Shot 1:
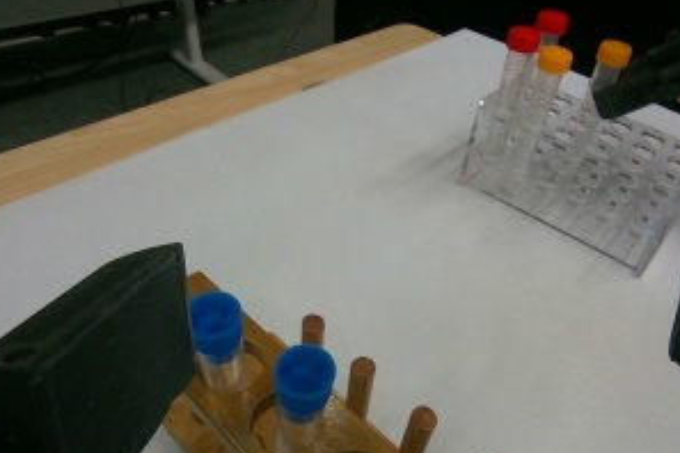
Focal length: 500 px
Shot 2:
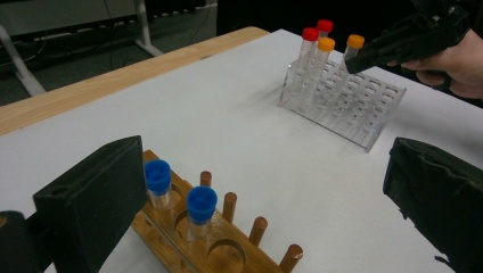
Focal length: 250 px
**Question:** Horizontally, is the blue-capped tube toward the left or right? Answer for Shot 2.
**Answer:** left

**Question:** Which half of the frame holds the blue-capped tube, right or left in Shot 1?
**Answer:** left

